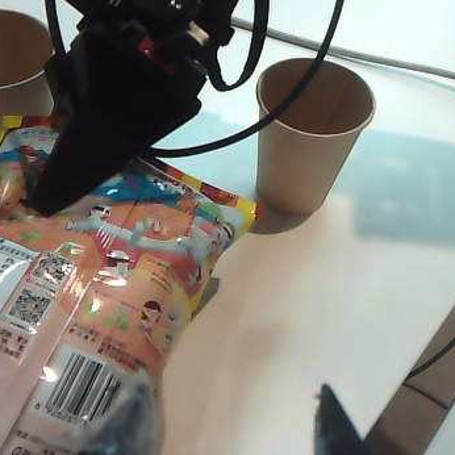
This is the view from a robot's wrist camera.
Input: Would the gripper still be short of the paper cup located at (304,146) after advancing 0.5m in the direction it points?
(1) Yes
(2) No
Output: (2)
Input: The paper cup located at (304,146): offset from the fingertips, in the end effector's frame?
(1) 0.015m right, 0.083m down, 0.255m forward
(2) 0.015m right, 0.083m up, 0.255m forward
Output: (1)
